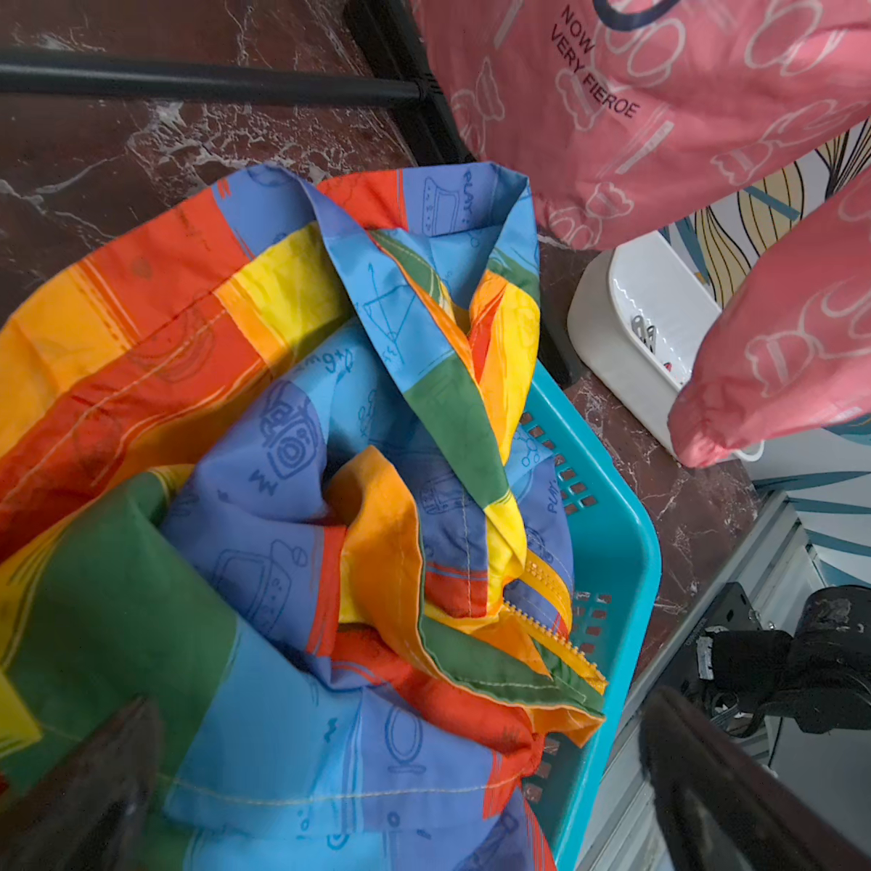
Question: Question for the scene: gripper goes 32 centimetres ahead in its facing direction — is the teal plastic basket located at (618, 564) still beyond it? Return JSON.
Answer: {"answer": false}

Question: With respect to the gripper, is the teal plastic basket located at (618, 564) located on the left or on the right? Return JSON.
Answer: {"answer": "right"}

